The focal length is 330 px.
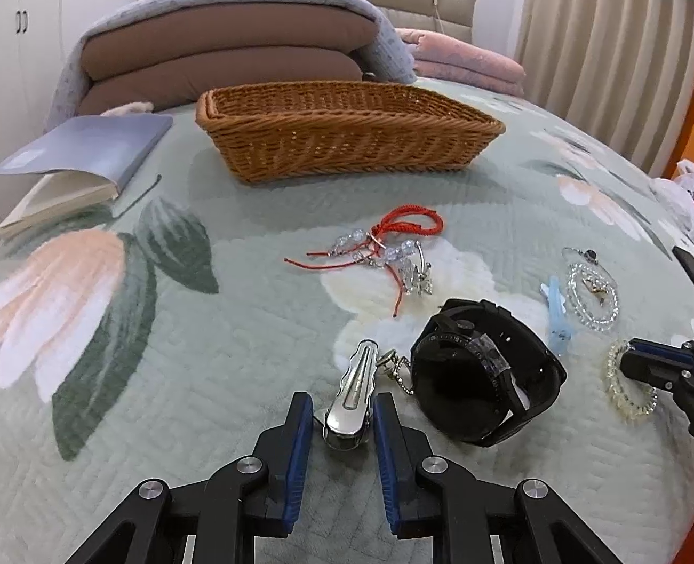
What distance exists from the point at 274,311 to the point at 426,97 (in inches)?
14.53

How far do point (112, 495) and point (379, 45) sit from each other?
878 mm

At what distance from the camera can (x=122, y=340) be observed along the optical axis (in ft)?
0.46

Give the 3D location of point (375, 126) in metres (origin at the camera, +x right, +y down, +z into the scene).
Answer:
(0.022, -0.118, 0.229)

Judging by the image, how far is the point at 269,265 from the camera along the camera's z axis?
187mm

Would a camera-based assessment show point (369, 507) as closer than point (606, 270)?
Yes

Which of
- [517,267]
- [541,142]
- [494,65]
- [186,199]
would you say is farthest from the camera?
[494,65]

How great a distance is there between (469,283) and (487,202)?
12.5 centimetres

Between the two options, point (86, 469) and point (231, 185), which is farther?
point (231, 185)

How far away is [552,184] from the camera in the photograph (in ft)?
1.17

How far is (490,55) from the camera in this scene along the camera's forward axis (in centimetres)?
113.9

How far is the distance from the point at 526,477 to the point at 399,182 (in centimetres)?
24.4

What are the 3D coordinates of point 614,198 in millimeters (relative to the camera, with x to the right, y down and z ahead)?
(438, -153, 398)

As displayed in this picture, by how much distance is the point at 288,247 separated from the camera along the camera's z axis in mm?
200

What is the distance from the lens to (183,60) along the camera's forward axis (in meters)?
0.48

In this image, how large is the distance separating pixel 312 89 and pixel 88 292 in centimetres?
32.6

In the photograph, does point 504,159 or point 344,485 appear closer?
point 344,485

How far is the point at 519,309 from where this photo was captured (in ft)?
0.59

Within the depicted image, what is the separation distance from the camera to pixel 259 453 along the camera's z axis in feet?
0.26

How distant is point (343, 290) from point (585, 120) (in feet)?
6.91

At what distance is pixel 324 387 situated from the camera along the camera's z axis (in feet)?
0.44

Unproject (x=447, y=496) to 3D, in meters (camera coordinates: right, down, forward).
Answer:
(0.023, 0.048, 0.061)

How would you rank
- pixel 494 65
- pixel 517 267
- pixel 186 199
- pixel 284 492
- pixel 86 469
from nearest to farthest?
pixel 284 492
pixel 86 469
pixel 517 267
pixel 186 199
pixel 494 65
